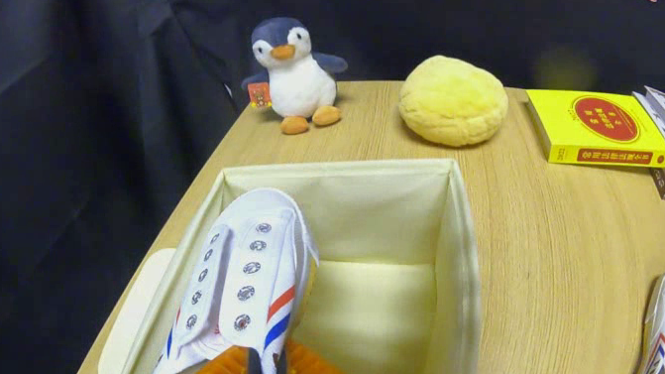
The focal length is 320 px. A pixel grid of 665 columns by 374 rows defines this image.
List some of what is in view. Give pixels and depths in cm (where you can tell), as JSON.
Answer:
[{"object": "yellow bun-shaped cushion", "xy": [451, 100], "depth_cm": 41.4}, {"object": "wooden desk", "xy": [563, 303]}, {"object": "yellow book", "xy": [599, 128]}, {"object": "open storage box", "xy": [459, 273]}, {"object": "white shoe", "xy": [241, 288], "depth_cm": 14.3}, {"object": "plush penguin", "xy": [293, 76], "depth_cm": 51.1}]

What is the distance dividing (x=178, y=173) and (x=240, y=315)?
91.8 centimetres

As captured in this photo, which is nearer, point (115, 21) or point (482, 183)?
point (482, 183)

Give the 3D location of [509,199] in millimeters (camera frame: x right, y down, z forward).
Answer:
(241, 15, 393)

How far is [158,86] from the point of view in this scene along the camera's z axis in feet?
2.504

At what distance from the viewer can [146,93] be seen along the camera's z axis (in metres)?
0.756

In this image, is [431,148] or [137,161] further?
[137,161]

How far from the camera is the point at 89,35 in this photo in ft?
1.868

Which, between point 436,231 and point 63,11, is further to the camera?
point 63,11

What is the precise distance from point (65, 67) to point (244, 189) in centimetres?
68.9

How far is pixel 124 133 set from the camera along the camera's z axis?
750 millimetres

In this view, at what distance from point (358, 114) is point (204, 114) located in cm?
55.6

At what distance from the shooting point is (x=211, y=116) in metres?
0.937

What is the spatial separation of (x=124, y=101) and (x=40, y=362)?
842 mm

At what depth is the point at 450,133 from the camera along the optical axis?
1.446ft

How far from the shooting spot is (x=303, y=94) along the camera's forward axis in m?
0.526

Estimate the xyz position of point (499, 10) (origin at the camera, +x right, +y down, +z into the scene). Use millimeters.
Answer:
(375, -419, 515)

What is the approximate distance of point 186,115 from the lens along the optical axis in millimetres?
877
